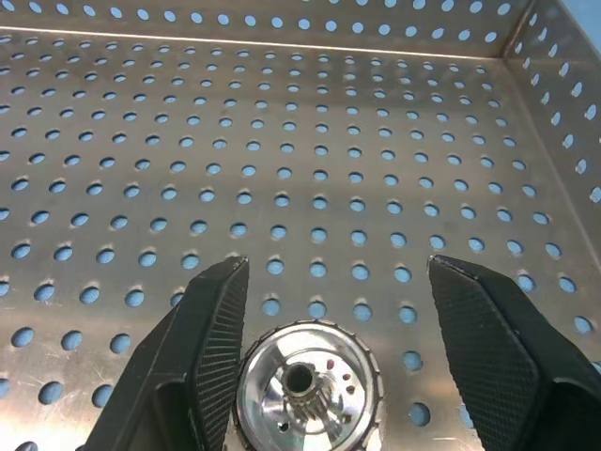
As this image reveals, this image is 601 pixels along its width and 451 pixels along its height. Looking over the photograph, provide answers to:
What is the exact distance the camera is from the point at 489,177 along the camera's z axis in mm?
176

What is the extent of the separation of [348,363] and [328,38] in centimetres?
19.7

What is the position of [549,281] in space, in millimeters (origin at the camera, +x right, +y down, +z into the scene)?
(100, 22, 145)

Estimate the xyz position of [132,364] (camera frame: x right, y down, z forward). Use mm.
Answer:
(-27, 23, 62)

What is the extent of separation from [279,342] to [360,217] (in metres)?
0.07

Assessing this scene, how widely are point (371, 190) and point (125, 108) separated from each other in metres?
0.14

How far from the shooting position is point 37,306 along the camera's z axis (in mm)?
133

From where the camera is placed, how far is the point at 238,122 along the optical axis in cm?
19.3

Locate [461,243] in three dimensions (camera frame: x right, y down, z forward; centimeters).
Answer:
(6.9, 0.8, 15.4)

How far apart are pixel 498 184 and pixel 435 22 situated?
11.4cm

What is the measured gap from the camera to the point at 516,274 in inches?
5.74

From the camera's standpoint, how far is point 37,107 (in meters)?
0.19

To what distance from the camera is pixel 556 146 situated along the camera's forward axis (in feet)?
0.61

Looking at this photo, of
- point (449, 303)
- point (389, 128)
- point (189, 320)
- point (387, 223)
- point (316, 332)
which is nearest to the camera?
point (189, 320)

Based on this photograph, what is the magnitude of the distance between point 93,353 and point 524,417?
0.404 ft

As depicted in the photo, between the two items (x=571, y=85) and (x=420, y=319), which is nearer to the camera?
(x=420, y=319)

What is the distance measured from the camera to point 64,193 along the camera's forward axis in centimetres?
16.3

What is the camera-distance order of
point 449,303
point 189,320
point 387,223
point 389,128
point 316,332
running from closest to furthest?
point 189,320
point 449,303
point 316,332
point 387,223
point 389,128

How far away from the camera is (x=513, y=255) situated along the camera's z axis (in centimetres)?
15.1

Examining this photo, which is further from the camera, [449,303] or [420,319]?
[420,319]

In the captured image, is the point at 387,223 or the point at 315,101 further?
the point at 315,101

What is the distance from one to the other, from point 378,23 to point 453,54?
5.2 centimetres

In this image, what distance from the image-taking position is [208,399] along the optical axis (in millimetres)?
64
